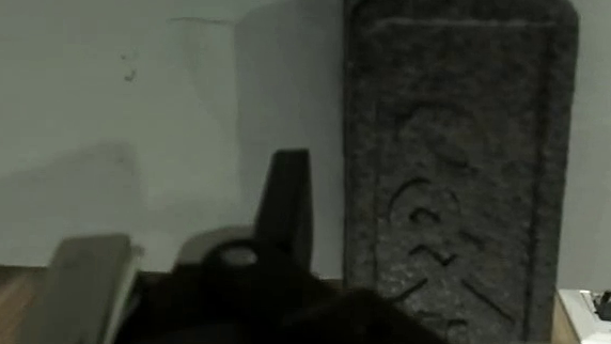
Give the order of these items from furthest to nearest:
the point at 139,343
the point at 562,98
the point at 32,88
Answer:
the point at 32,88, the point at 562,98, the point at 139,343

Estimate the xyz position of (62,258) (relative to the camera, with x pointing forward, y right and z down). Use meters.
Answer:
(0.113, -0.033, 0.011)

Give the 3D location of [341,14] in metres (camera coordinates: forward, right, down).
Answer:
(0.190, 0.009, -0.039)

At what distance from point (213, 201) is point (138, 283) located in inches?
3.99

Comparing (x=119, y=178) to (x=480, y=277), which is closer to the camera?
(x=480, y=277)

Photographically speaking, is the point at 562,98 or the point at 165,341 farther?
the point at 562,98

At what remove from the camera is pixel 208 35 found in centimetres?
19.7

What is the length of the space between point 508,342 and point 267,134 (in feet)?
0.26

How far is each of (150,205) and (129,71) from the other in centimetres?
3.7

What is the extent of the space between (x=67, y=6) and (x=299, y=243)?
4.08 inches

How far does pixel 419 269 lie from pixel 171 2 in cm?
8.9

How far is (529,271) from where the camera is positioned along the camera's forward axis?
0.556 ft

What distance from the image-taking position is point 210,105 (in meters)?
0.20

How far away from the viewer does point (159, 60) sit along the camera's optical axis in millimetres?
201

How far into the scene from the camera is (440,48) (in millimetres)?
156

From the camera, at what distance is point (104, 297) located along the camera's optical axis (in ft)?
0.35

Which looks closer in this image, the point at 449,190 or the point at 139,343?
the point at 139,343

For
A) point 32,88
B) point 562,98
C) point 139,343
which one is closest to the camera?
point 139,343

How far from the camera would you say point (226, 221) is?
215 mm

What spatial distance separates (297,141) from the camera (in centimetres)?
20.4

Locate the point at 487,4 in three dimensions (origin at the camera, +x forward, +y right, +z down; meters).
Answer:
(0.154, 0.037, -0.034)

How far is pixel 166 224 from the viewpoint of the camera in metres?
0.22

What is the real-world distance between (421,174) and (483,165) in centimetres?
1.3
